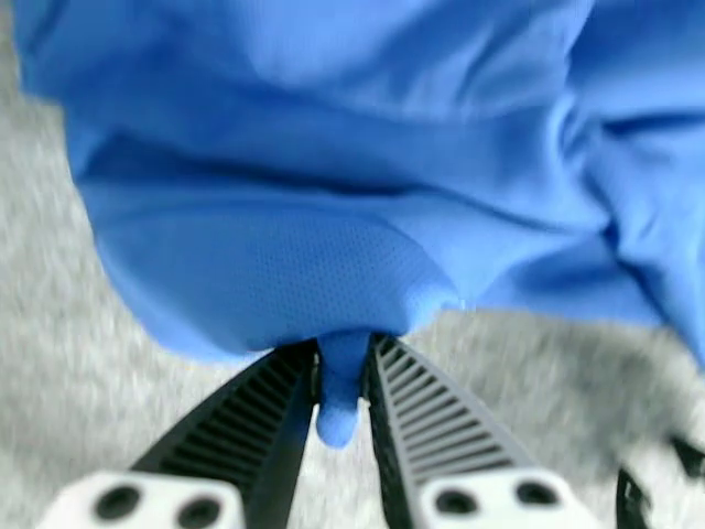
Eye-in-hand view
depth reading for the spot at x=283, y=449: 3.8 inches
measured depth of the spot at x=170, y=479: 2.9 inches
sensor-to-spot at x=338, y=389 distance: 4.8 inches
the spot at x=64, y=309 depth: 7.2 inches
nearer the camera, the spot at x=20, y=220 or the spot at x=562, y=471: The spot at x=20, y=220
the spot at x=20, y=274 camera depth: 7.1 inches
